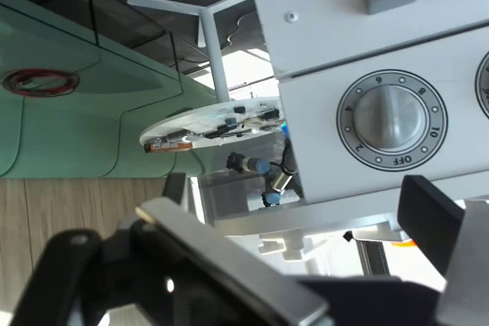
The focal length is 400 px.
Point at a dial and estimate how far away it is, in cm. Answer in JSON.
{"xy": [392, 112], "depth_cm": 24.4}
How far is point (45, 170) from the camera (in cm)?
209.6
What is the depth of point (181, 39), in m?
2.621
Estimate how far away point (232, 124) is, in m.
2.091
